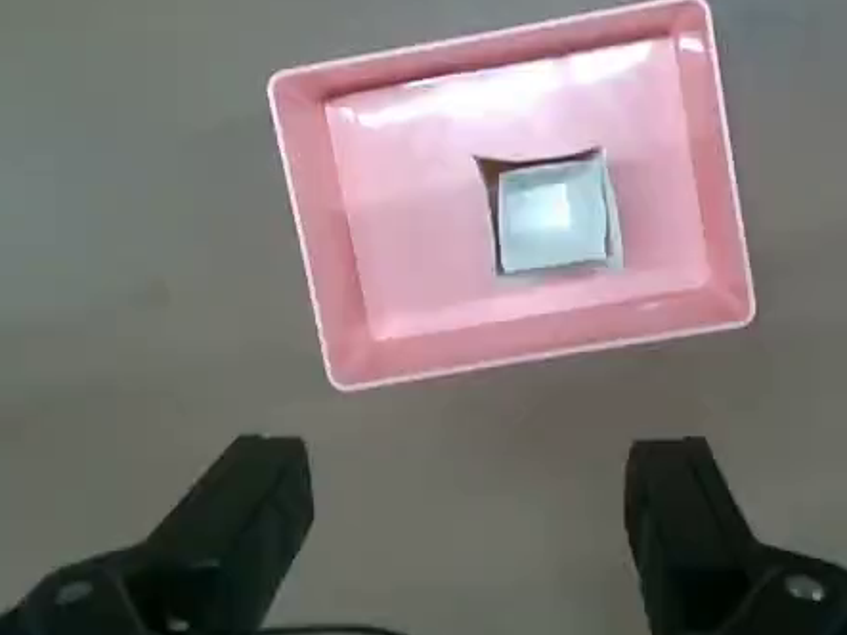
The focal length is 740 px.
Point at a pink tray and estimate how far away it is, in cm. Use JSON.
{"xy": [385, 132], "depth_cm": 63.0}
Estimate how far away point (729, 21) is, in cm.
60.9
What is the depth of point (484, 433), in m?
0.656
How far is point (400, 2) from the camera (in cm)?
61.9
